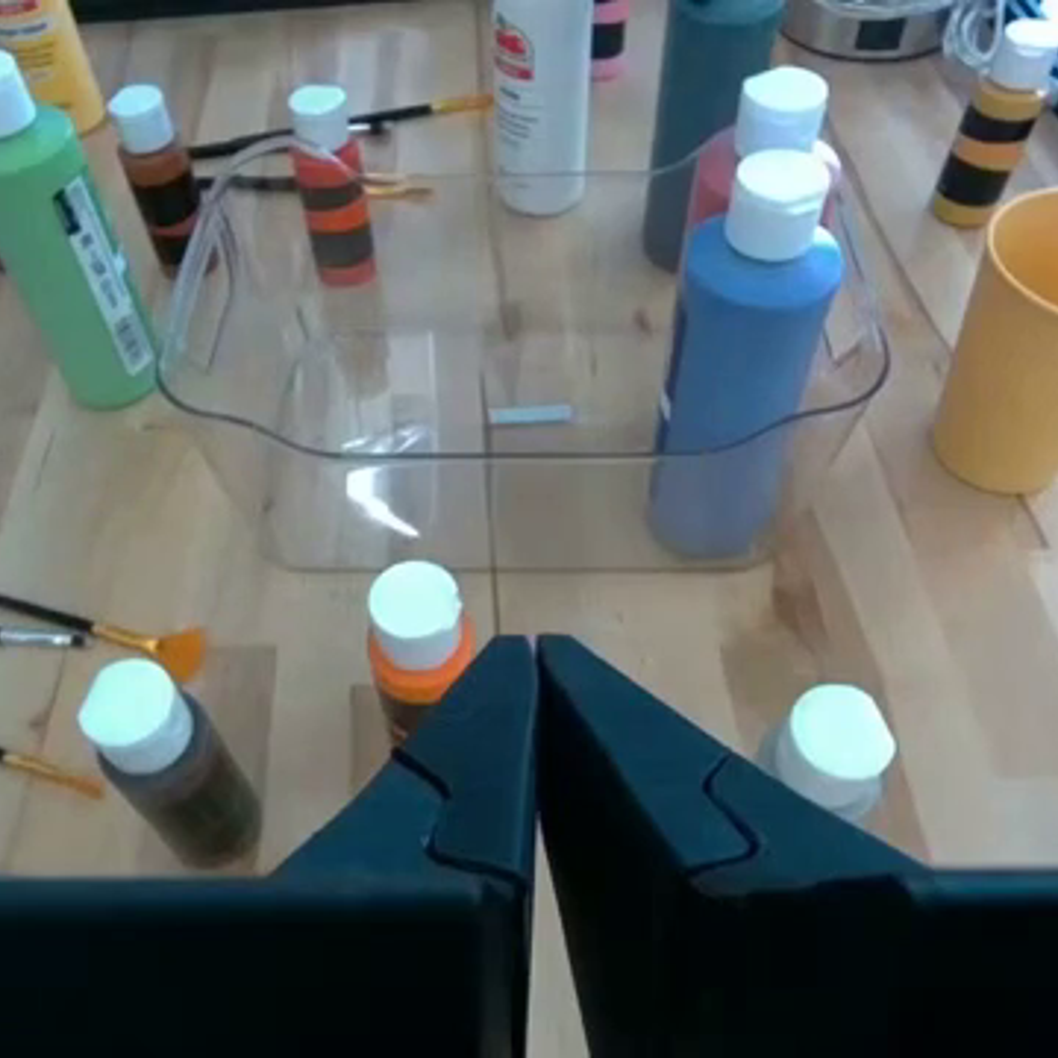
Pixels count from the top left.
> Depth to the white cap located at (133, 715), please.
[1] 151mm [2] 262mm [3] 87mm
2
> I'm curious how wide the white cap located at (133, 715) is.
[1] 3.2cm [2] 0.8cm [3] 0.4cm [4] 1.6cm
1
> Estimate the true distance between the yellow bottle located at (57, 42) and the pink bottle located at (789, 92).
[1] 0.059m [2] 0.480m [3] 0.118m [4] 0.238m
2
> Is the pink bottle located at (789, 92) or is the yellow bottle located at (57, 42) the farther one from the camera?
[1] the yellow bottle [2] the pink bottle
1
